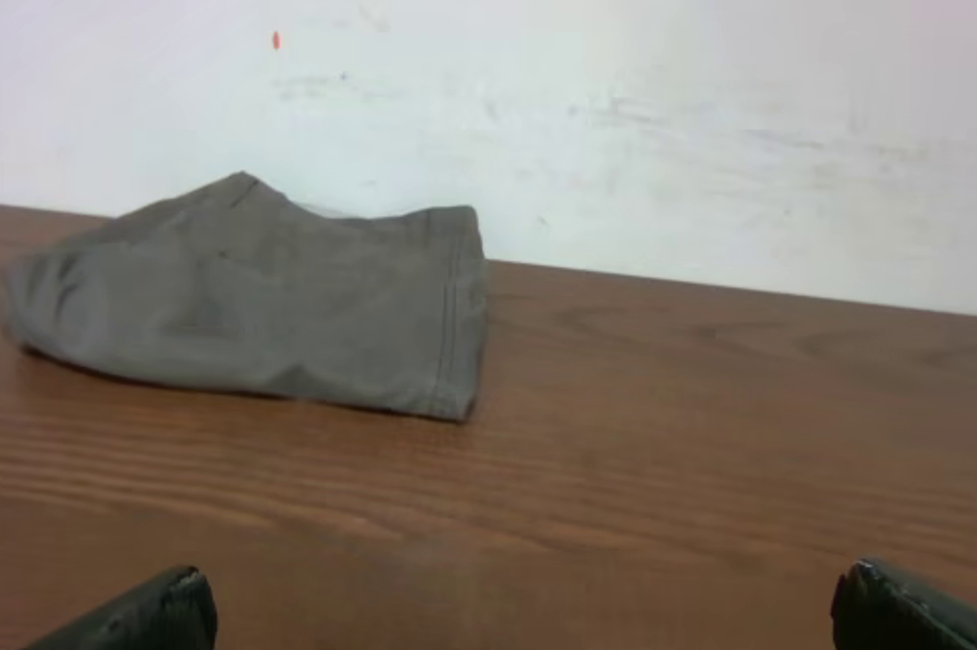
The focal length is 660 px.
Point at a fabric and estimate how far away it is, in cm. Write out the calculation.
Pixel: (230, 292)
Edges: (24, 258), (485, 313)
Apparent span = sqrt((485 - 24)^2 + (313 - 258)^2) = 464 px
Actual span: about 28.4 cm
Depth = focal length * actual span / apparent span = 660 * 28.4 / 464 = 40.4 cm
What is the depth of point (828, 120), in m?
0.539
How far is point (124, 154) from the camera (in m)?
0.557
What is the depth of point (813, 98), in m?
0.529
